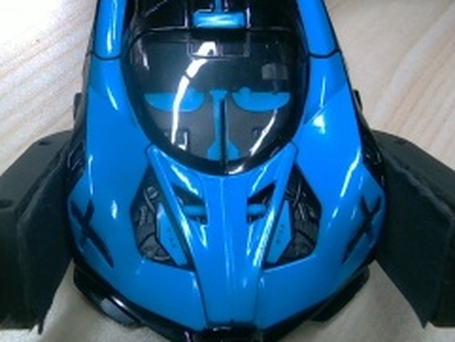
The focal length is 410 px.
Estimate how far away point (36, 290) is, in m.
0.067
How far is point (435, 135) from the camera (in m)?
0.117
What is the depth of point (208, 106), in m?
0.082
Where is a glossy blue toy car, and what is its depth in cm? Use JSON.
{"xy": [225, 206], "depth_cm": 7.5}
